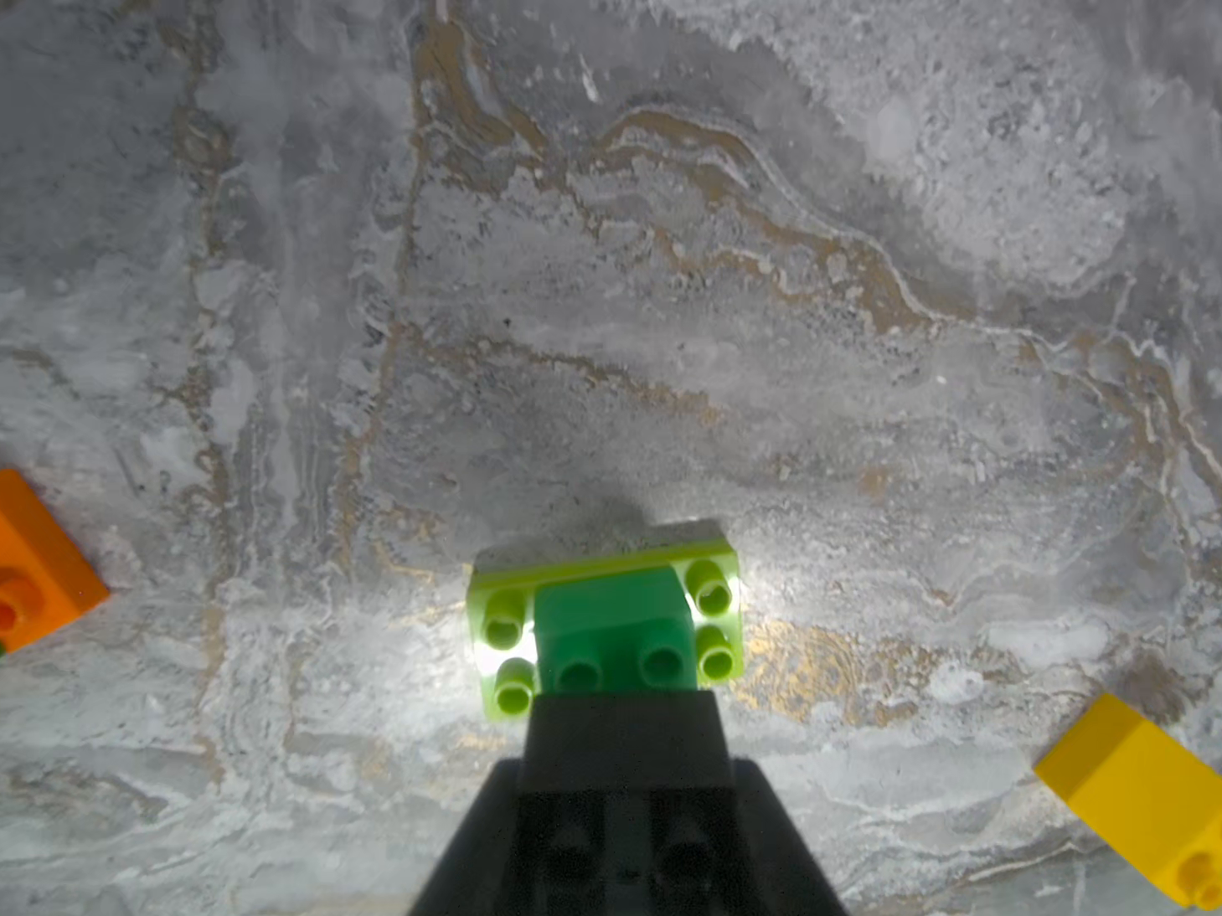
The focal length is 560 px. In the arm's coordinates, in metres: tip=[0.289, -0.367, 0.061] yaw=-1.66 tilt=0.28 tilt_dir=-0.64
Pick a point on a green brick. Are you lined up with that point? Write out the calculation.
Green brick: pixel (600, 612)
Going straight down, the gripper lands at: (631, 792)
Gap right in the picture ≈ -0.003 m
Gap up in the picture ≈ 0.019 m
Picture right, in the arm's axes = (cos(yaw), sin(yaw)) = (cos(-1.66), sin(-1.66)) = (-0.089, -0.996)
Picture up, in the arm's axes = (-sin(yaw), cos(yaw)) = (0.996, -0.089)
Move = gap right × picture right + gap up × picture up = -0.003 × (-0.089, -0.996) + 0.019 × (0.996, -0.089) = (0.019, 0.001) m
Target = tip + move = (0.289, -0.367) + (0.019, 0.001) = (0.308, -0.366) m
Distance to move = √(0.019² + 0.001²) = 0.019 m
Lined up (within 0.02 m)? 0.019 < 0.02, so yes
